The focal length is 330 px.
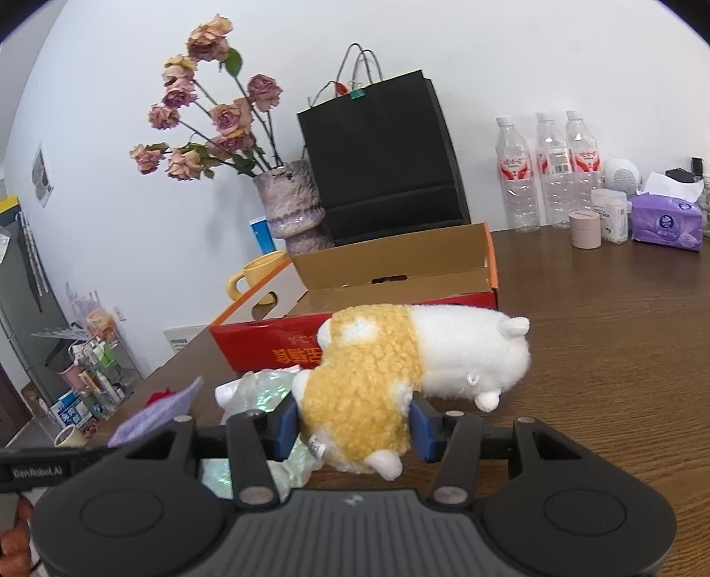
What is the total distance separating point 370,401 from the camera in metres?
0.121

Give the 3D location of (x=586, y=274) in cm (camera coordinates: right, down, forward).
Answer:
(31.0, -6.2, 36.1)

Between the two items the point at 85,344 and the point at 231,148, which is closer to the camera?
the point at 231,148

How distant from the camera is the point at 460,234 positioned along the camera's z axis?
1.452 feet

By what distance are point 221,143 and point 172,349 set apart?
1097 millimetres

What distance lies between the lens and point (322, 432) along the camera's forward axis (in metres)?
0.118

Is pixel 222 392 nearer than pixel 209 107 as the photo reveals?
Yes

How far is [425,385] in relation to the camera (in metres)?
0.147

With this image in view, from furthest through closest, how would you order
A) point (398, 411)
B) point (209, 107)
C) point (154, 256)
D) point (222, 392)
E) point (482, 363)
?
point (154, 256), point (209, 107), point (222, 392), point (482, 363), point (398, 411)

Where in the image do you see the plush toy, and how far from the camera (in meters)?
(399, 371), 0.137 meters

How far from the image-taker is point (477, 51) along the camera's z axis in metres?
0.439

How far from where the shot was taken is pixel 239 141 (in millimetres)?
513

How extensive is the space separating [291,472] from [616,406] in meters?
0.242

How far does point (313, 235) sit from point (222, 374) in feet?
1.224

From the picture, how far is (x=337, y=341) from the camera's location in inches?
6.13

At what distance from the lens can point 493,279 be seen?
0.862 ft

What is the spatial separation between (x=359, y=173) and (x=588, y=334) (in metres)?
0.448

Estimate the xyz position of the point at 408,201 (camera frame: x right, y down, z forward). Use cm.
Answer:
(9.1, -20.4, 53.5)
